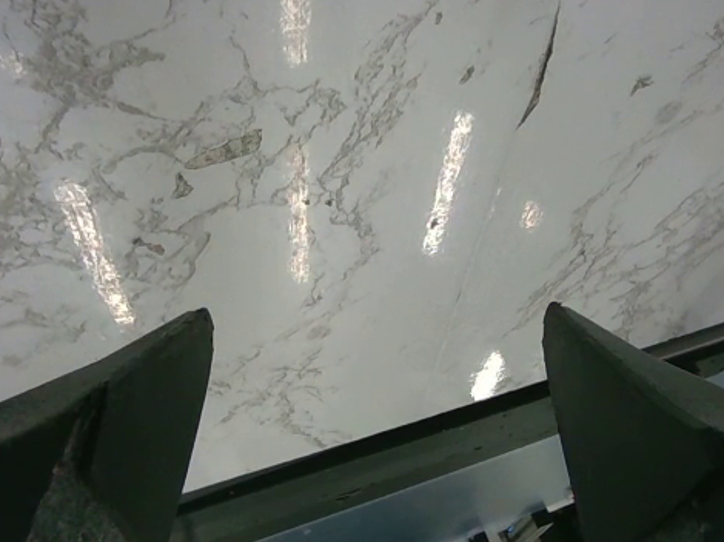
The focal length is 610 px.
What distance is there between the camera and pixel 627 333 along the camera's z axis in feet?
1.557

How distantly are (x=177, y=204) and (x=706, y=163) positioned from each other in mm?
265

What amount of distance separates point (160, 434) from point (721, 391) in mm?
96

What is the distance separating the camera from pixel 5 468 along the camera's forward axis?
0.227ft

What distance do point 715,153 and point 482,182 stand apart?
14.0 cm

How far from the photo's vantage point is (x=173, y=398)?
12.2 centimetres

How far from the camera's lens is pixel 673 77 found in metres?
0.243

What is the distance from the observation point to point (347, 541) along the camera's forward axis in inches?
26.54

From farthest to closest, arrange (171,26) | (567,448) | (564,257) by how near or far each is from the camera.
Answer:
(564,257), (171,26), (567,448)

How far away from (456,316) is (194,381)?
0.232 meters

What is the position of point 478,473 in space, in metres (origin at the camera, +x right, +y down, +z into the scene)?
(0.123, 0.214, 0.644)

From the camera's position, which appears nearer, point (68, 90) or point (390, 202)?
point (68, 90)

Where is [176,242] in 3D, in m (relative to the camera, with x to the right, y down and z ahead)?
(-0.068, -0.011, 0.224)

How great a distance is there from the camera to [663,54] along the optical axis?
230 mm

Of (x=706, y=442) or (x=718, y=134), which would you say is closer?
(x=706, y=442)

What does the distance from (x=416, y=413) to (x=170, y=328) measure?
1.146 feet

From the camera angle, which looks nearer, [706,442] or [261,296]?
[706,442]

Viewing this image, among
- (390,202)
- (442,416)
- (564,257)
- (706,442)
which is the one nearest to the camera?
(706,442)

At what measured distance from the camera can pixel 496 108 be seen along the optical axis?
22.4cm

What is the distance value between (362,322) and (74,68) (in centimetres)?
19.3

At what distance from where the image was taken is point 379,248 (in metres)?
0.270

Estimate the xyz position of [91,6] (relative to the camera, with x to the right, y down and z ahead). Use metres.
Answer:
(-0.067, -0.065, 0.148)

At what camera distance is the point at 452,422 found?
0.497 meters
